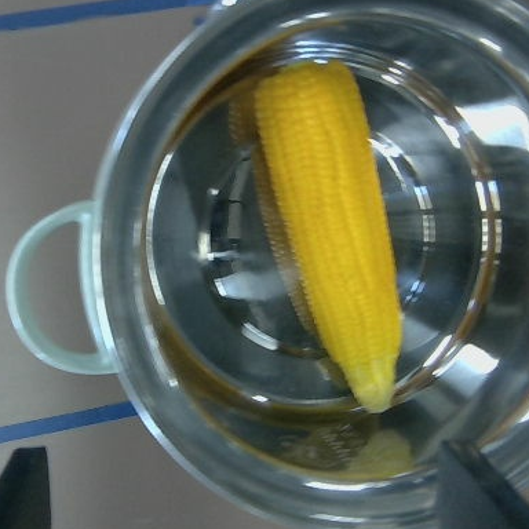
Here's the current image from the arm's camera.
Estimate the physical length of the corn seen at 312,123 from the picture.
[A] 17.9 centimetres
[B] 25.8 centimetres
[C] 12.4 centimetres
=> A
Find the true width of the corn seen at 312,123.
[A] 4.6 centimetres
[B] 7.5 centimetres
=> A
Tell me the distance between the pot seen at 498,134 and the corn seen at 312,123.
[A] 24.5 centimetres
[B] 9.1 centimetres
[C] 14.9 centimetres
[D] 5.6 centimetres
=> B
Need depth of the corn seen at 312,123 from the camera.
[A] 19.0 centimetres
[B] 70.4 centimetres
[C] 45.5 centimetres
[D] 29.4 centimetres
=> D
